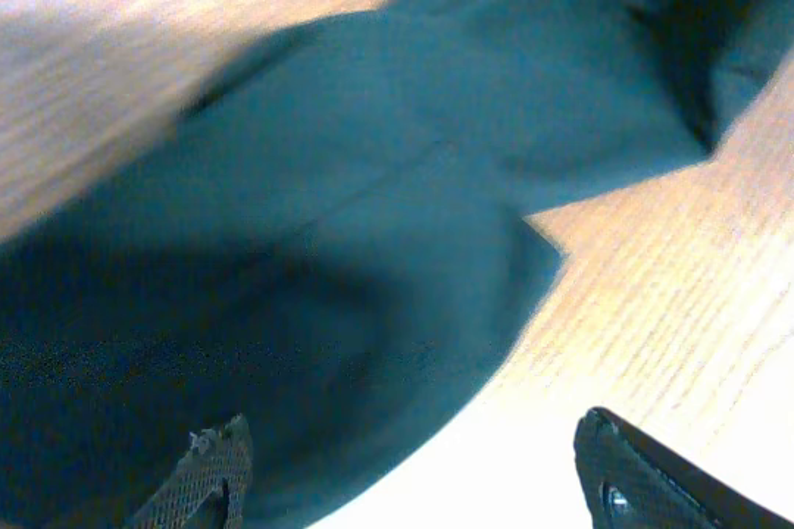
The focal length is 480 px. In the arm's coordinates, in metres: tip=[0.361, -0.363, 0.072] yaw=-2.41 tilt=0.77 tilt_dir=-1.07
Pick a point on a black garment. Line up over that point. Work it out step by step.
Black garment: at (291, 279)
Going straight down, the gripper lands at: (365, 420)
Offset right in the picture: about -0.029 m
Offset up in the picture: about 0.049 m
Picture right, in the arm's axes = (cos(yaw), sin(yaw)) = (cos(-2.41), sin(-2.41)) = (-0.744, -0.668)
Picture up, in the arm's axes = (-sin(yaw), cos(yaw)) = (0.668, -0.744)
Move = offset right * picture right + offset up * picture up = -0.029 * (-0.744, -0.668) + 0.049 * (0.668, -0.744) = (0.054, -0.017) m
Target = tip + move = (0.361, -0.363) + (0.054, -0.017) = (0.415, -0.380) m
Length of the move = sqrt(0.054^2 + (-0.017)^2) = 0.057 m
Lined up to begin with (within 0.02 m)? 0.057 >= 0.02, so no
